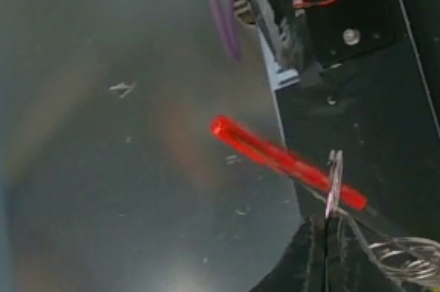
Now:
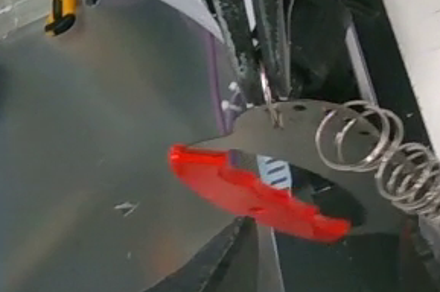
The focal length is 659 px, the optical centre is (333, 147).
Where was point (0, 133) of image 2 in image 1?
out of view
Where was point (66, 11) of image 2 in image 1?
out of view
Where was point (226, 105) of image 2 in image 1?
out of view
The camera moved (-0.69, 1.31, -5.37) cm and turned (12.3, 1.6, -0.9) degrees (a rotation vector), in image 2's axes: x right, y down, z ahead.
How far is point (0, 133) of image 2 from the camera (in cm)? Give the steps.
Same point in image 1: out of view, so can't triangulate
Depth ~ 77.1 cm
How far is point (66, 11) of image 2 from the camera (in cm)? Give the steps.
Same point in image 1: out of view, so can't triangulate
Depth ~ 79.0 cm
